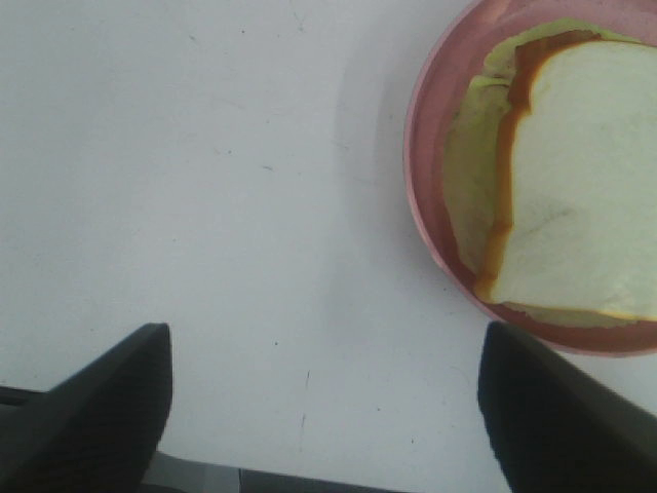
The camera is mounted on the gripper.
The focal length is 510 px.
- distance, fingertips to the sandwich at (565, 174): 18 centimetres.
